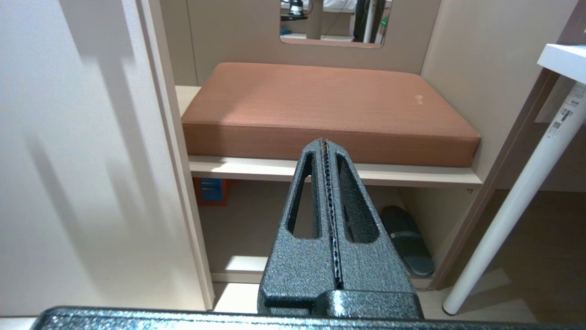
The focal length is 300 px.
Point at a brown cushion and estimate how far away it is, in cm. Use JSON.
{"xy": [267, 107], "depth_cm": 71.4}
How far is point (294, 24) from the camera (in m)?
0.943
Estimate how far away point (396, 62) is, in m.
1.002
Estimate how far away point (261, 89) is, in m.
0.805
